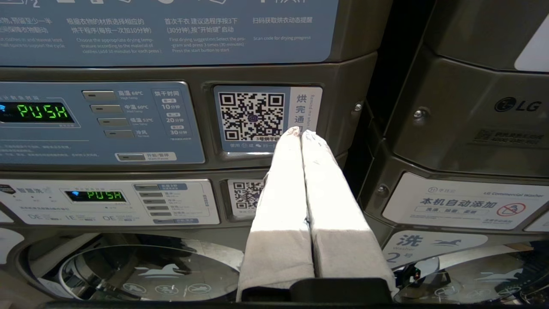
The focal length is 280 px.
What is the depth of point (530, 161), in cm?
31.1
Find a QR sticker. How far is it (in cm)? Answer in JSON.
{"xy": [252, 110], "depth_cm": 26.8}
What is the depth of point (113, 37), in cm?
20.9
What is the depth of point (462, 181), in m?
0.345
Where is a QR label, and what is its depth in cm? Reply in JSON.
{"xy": [245, 188], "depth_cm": 35.9}
